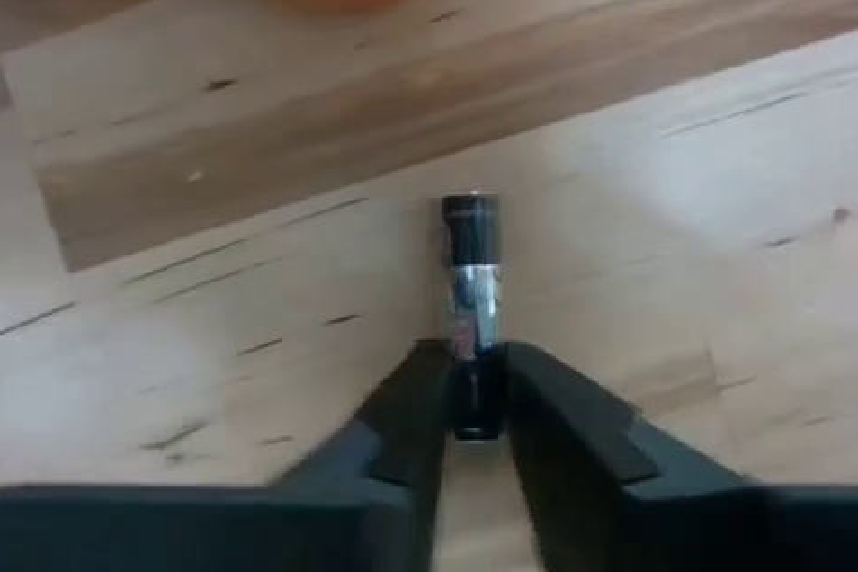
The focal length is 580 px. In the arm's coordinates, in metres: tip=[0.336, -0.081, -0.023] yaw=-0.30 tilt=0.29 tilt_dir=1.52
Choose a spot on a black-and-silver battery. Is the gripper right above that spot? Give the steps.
Black-and-silver battery: pixel (472, 223)
Going straight down, the gripper lands at: (483, 369)
Offset right in the picture: about -0.002 m
Offset up in the picture: about 0.027 m
Picture right, in the arm's axes = (cos(yaw), sin(yaw)) = (cos(-0.30), sin(-0.30)) = (0.955, -0.296)
Picture up, in the arm's axes = (-sin(yaw), cos(yaw)) = (0.296, 0.955)
Move = offset right * picture right + offset up * picture up = -0.002 * (0.955, -0.296) + 0.027 * (0.296, 0.955) = (0.006, 0.026) m
Goal = tip + move = (0.336, -0.081) + (0.006, 0.026) = (0.342, -0.055) m
Distance to move = sqrt(0.006^2 + 0.026^2) = 0.027 m
Lined up (within 0.02 m)? 0.027 >= 0.02, so no
